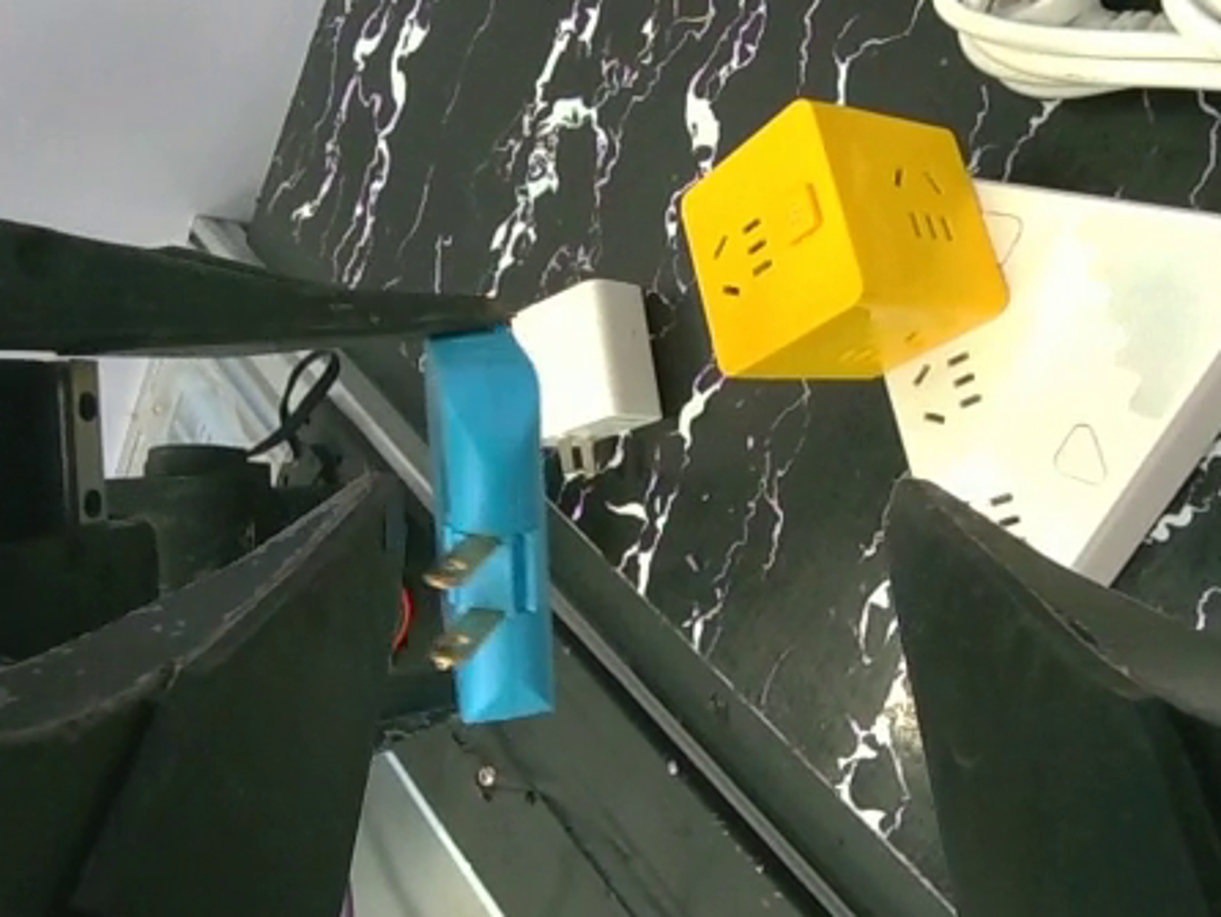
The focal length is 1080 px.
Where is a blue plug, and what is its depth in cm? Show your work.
Pixel: (480, 387)
Endpoints: (474, 336), (497, 721)
Apparent size = √((497 − 474)² + (721 − 336)²) = 386 px
Real size ≈ 6.7 cm
Depth = focal length × real size ÷ apparent size = 1080 × 6.7 ÷ 386 = 18.7 cm
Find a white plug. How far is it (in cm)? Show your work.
Pixel: (584, 335)
Endpoints: (570, 288), (610, 436)
Apparent size = √((610 − 570)² + (436 − 288)²) = 153 px
Real size ≈ 6.0 cm
Depth = focal length × real size ÷ apparent size = 1080 × 6.0 ÷ 153 = 42.4 cm
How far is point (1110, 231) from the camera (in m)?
0.27
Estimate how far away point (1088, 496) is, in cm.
27.6
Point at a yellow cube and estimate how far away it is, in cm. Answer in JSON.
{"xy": [841, 239], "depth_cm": 26.7}
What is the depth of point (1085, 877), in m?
0.08
